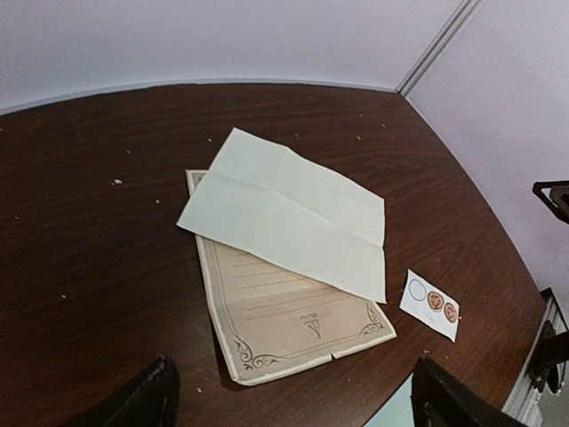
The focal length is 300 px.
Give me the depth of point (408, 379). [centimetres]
30.8 cm

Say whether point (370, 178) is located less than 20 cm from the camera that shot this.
No

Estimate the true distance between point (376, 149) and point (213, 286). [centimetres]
40.0 cm

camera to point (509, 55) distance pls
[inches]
20.9 in

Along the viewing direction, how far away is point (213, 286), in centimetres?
28.2 cm

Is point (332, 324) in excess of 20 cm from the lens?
Yes

